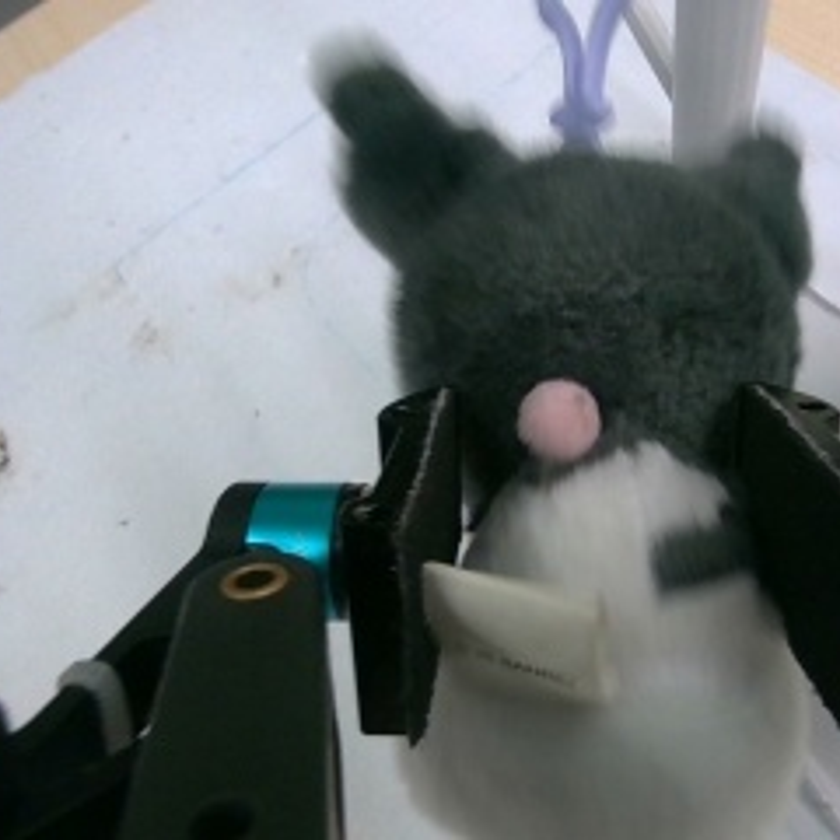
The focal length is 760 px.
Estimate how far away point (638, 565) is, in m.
0.08
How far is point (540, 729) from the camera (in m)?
0.08
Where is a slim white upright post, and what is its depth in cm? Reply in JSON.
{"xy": [715, 71], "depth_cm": 17.7}
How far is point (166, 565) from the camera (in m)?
0.26
